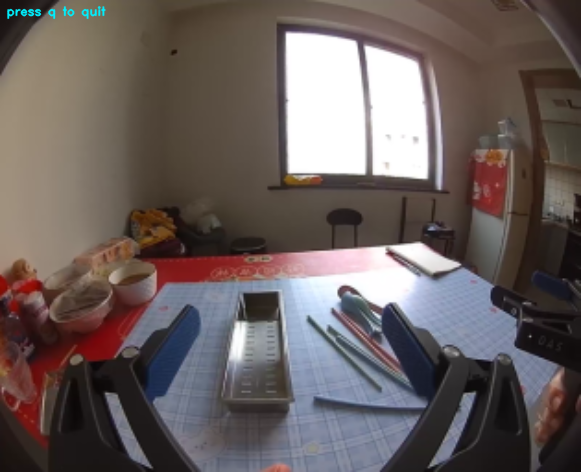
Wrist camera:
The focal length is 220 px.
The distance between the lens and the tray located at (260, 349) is 0.4 m.
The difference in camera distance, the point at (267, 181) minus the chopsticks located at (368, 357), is 1.1 m.
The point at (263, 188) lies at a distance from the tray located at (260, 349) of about 1.2 m.
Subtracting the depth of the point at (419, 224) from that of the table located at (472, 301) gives -1.2 m.
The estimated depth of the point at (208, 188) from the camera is 1.4 m.
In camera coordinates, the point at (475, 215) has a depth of 1.5 m.
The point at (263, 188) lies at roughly 1.5 m from the camera.
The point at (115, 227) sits 0.8 m from the camera.
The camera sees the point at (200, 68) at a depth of 1.1 m.
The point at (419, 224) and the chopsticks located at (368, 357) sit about 1.7 m from each other.
